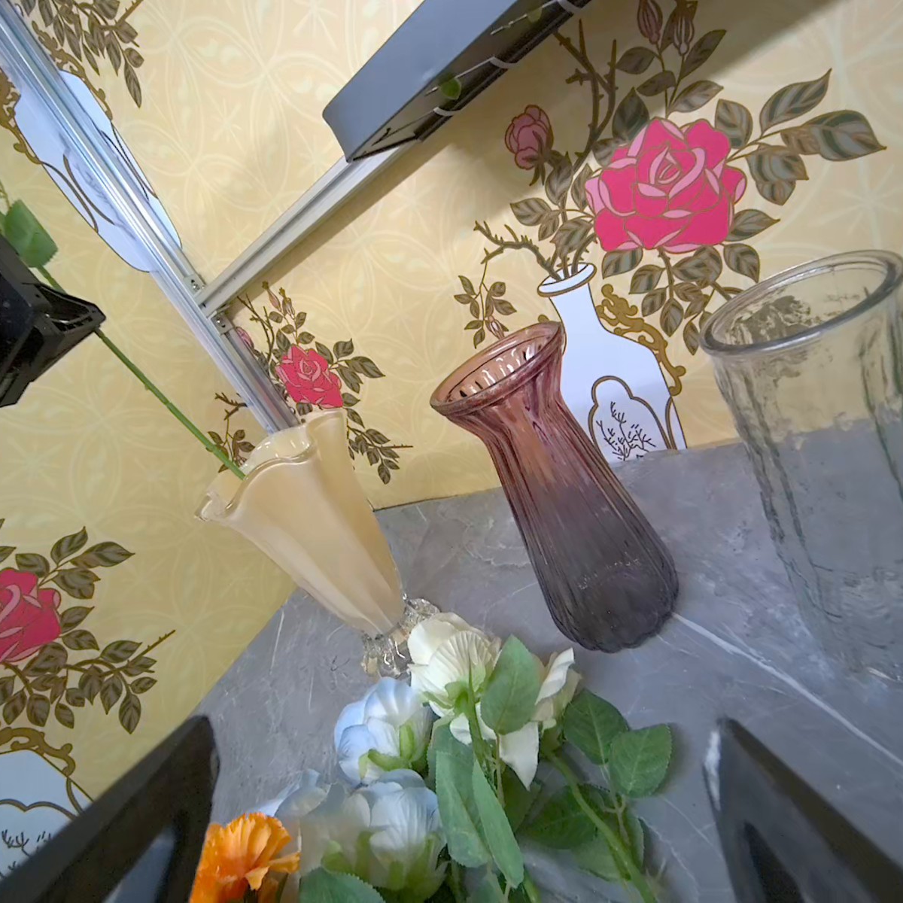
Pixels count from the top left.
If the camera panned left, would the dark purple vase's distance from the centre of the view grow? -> Yes.
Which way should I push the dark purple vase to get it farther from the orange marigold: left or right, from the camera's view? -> Right.
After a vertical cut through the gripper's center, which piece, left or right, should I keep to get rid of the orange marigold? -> Right.
